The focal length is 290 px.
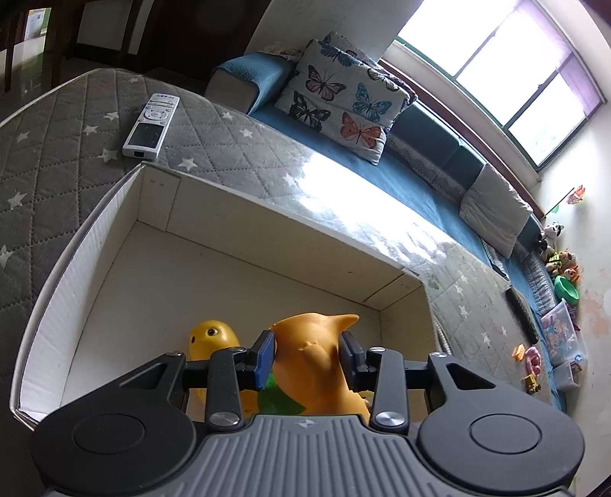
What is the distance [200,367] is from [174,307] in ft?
0.414

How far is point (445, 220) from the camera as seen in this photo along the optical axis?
1.462 metres

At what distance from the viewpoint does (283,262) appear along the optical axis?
0.251 m

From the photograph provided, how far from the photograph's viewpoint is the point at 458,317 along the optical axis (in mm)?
391

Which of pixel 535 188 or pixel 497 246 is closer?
pixel 497 246

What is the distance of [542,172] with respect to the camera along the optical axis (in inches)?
81.35

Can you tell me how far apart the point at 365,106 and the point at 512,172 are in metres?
1.842

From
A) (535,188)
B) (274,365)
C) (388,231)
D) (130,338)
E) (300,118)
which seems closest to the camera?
(274,365)

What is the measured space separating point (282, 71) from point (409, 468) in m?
1.425

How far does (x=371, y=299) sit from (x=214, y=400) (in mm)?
237

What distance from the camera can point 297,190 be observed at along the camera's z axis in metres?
0.359

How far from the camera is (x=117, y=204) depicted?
0.501 feet

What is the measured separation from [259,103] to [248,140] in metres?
0.845

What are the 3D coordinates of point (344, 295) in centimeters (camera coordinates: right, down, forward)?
(3.7, 2.7, 28.5)

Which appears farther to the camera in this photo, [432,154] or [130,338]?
[432,154]

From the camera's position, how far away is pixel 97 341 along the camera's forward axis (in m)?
0.149

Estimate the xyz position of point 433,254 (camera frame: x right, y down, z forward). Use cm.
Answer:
(21.4, -2.4, 45.1)

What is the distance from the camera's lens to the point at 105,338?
0.507 feet

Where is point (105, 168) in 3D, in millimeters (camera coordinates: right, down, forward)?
(-215, -106, 232)

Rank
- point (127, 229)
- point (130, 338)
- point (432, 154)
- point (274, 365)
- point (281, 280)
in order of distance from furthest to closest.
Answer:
point (432, 154), point (281, 280), point (127, 229), point (130, 338), point (274, 365)

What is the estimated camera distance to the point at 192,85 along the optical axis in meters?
1.507

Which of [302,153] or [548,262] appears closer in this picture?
[302,153]

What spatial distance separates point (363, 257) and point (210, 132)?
0.274 m
